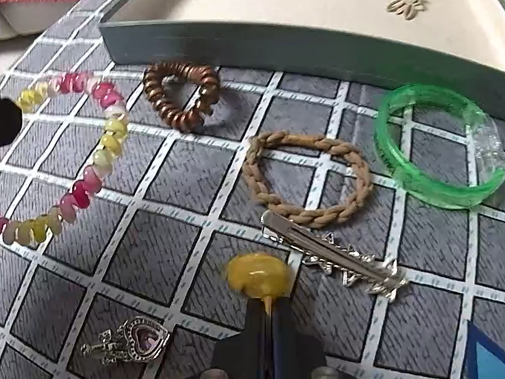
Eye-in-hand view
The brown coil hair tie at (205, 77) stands 2.2 centimeters high.
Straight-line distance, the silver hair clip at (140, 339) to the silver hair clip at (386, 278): 10.2 centimeters.
